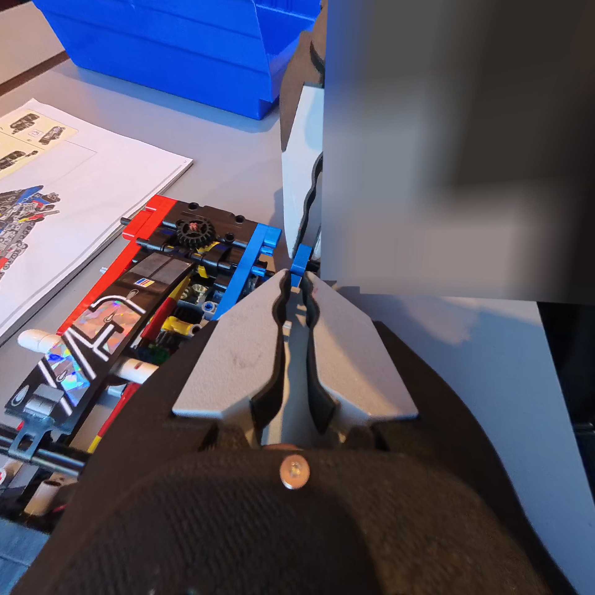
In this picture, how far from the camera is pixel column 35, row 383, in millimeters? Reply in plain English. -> Seen from the camera, pixel column 35, row 383 lies at a depth of 87 millimeters.
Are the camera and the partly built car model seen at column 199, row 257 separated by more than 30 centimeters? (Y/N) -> N
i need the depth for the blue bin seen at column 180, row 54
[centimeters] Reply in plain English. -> The camera is separated from the blue bin seen at column 180, row 54 by 27.1 centimeters.
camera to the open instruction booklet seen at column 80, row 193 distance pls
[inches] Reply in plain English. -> The open instruction booklet seen at column 80, row 193 is at a depth of 8.6 inches.
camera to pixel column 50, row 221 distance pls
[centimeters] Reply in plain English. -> Pixel column 50, row 221 lies at roughly 20.0 centimeters from the camera.
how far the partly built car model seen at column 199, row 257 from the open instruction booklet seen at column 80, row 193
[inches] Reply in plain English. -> The 3D distance between the partly built car model seen at column 199, row 257 and the open instruction booklet seen at column 80, row 193 comes to 6.8 inches.
